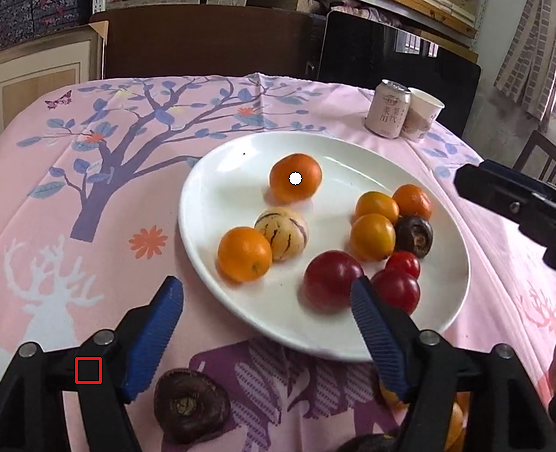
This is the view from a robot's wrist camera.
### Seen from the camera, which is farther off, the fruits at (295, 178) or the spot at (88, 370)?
the fruits at (295, 178)

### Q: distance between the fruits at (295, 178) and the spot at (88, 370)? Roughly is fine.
21 cm

